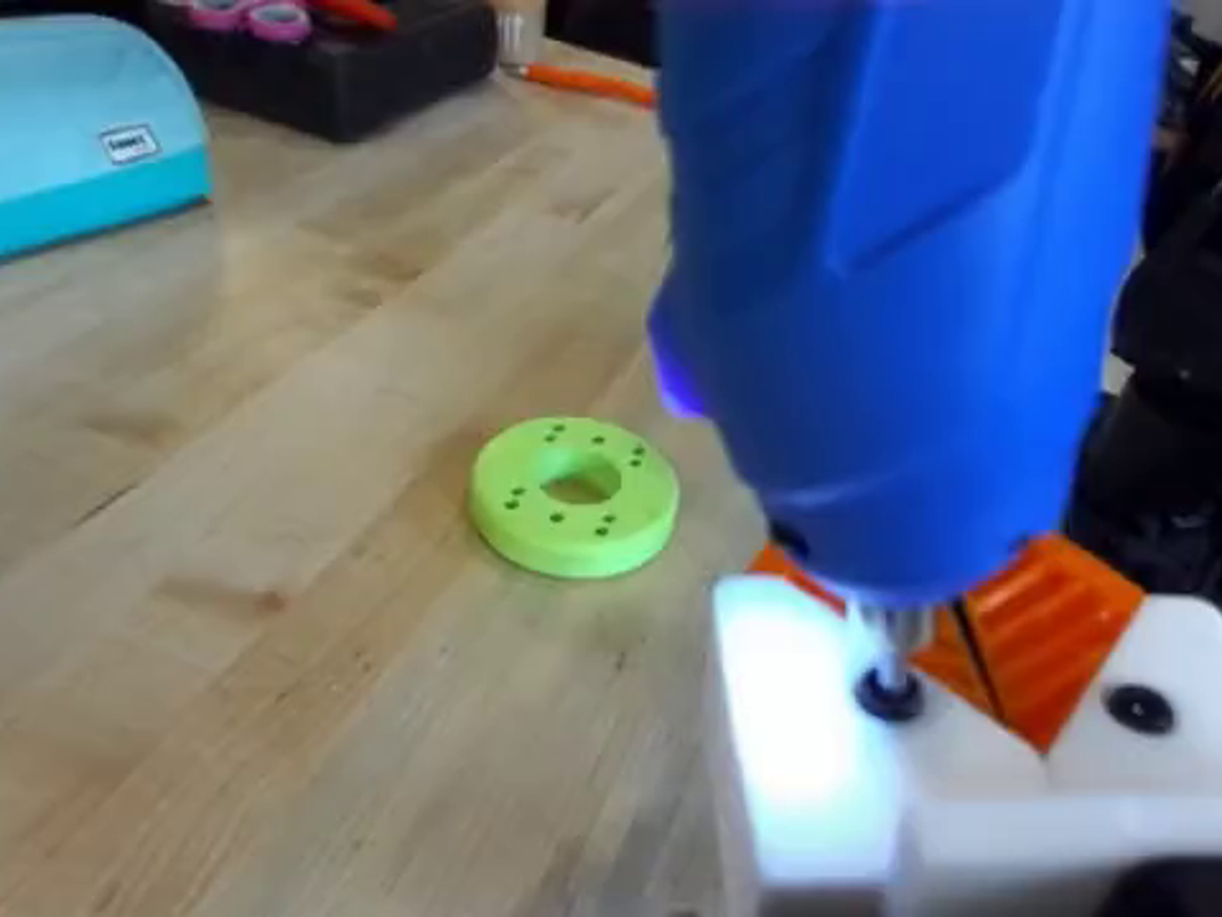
Operator: Across, is the lime-green disc bigger than 200mm? Format: JSON
Robot: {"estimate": false}
Operator: What's the distance to the lime-green disc from the camera position, in millimetres? Format: JSON
Robot: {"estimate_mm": 405}
